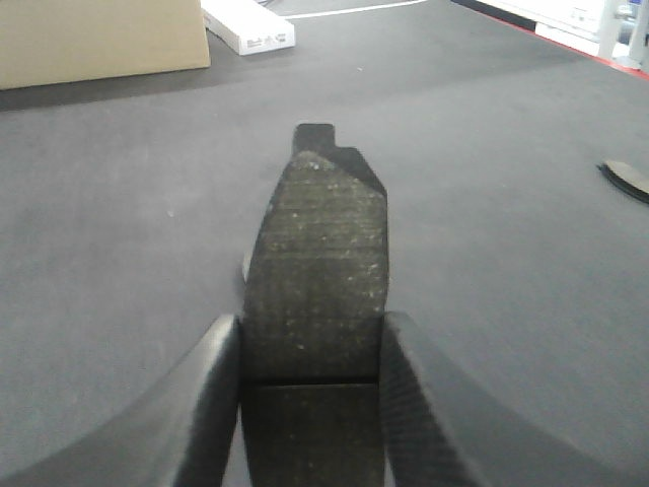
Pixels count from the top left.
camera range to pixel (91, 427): 39 cm
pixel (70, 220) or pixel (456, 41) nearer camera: pixel (70, 220)
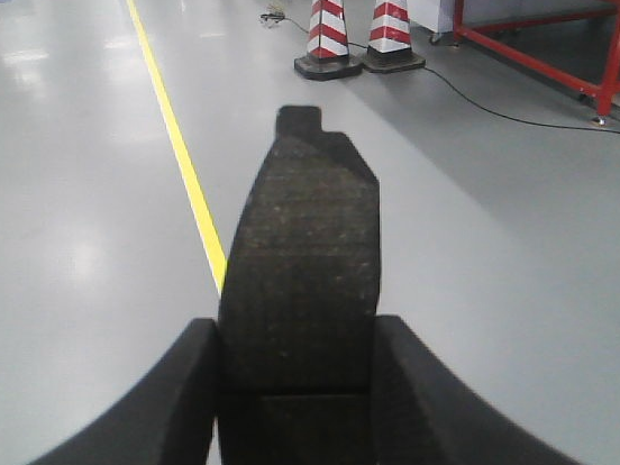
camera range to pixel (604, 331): 152 cm
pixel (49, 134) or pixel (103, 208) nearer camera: pixel (103, 208)
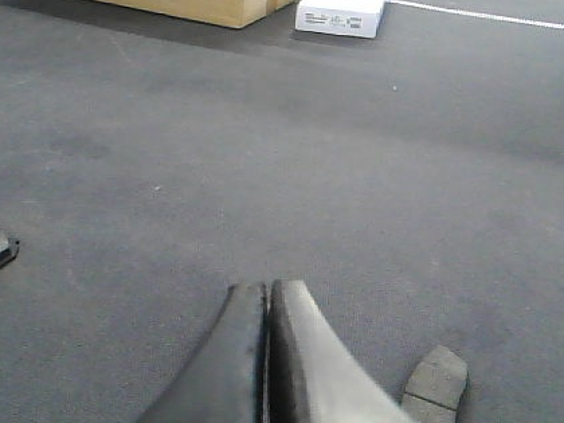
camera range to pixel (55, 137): 72 cm
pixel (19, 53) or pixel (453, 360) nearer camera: pixel (453, 360)
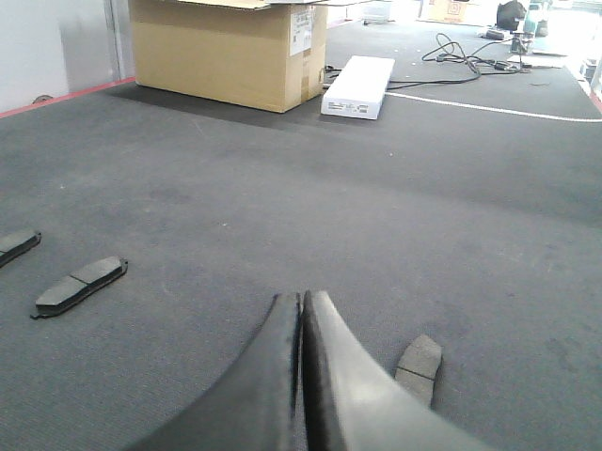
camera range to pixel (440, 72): 167 cm
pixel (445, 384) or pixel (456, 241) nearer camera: pixel (445, 384)
